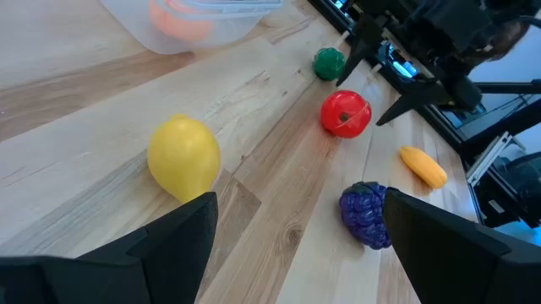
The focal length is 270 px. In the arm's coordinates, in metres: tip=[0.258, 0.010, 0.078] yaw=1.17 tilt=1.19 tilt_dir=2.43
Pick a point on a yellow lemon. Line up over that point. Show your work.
Yellow lemon: pixel (183, 148)
Going straight down, the gripper lands at: (200, 267)
Offset right in the picture ≈ -0.039 m
Offset up in the picture ≈ 0.046 m
Picture right, in the arm's axes = (cos(yaw), sin(yaw)) = (cos(1.17), sin(1.17)) = (0.390, 0.921)
Picture up, in the arm's axes = (-sin(yaw), cos(yaw)) = (-0.921, 0.390)
Move = offset right × picture right + offset up × picture up = -0.039 × (0.390, 0.921) + 0.046 × (-0.921, 0.390) = (-0.058, -0.018) m
New position = tip + move = (0.258, 0.010) + (-0.058, -0.018) = (0.200, -0.008) m
Length of the move = √((-0.058)² + (-0.018)²) = 0.061 m
Already lined up (within 0.02 m)? 0.061 ≥ 0.02, so no
